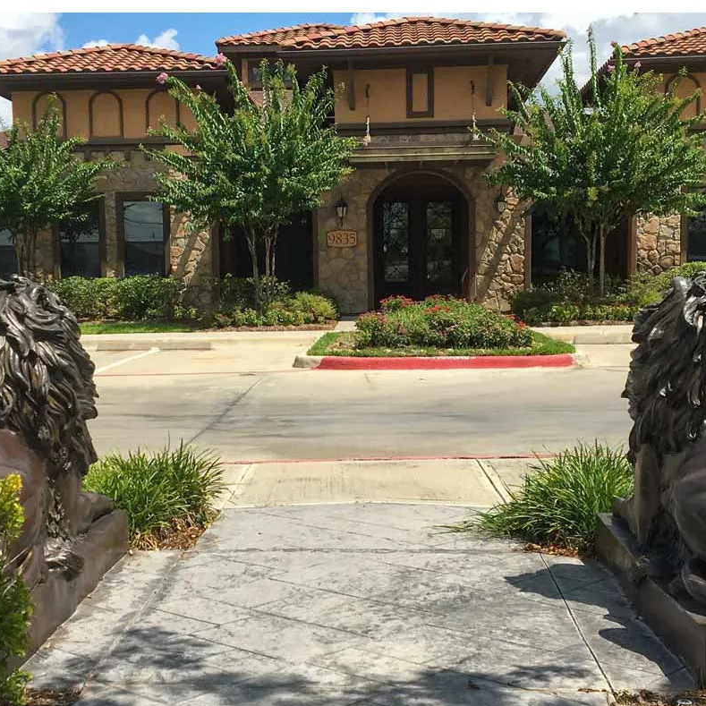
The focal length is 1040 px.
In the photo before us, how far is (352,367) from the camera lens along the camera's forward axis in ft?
59.2

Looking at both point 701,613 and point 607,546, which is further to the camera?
point 607,546

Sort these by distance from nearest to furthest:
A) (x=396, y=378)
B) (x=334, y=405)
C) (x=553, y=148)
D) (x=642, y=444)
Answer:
(x=642, y=444) < (x=334, y=405) < (x=396, y=378) < (x=553, y=148)

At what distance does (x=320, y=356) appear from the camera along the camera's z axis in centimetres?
1857

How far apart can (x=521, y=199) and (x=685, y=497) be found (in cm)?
2364

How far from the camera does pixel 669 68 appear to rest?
2835 centimetres

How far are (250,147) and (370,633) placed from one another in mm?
20937

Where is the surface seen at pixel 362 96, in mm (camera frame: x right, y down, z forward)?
(249, -6787, 27926)

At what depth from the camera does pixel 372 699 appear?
3779 mm

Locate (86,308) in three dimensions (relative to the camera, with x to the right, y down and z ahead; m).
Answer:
(-7.19, -1.21, 27.79)

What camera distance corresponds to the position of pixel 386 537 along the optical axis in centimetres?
644

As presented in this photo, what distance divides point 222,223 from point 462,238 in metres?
6.81

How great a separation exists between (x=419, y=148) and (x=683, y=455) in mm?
22697

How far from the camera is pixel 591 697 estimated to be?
3822mm

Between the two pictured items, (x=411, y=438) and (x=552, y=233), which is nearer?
(x=411, y=438)

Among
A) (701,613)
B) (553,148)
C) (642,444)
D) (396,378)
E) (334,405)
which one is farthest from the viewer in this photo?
(553,148)

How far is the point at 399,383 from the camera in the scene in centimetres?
1595

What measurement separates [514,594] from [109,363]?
15334 millimetres

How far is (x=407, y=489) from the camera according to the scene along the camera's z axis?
8.15 metres

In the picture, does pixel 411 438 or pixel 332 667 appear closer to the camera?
pixel 332 667

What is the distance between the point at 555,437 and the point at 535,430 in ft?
1.68

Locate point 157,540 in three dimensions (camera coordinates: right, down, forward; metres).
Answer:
(-1.21, 1.17, 6.35)

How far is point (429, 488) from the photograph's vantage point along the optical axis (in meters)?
8.16
